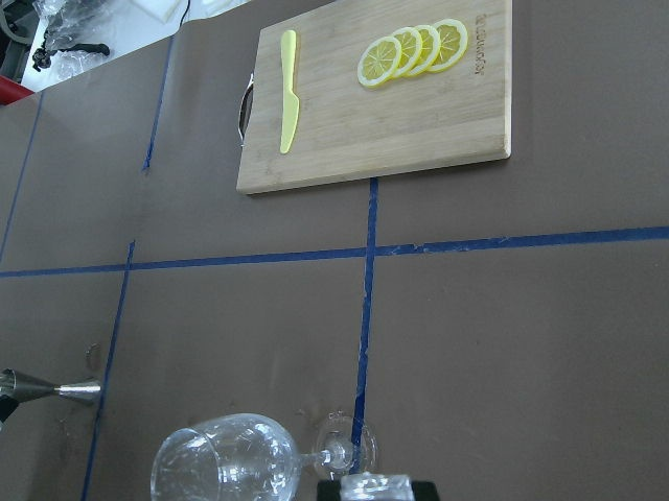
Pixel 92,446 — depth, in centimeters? 65 cm
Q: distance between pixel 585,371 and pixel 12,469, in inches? 32 in
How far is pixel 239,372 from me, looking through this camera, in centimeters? 55 cm
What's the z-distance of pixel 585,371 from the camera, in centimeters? 38 cm
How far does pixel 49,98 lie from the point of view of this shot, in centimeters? 99 cm
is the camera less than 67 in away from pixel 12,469 yes
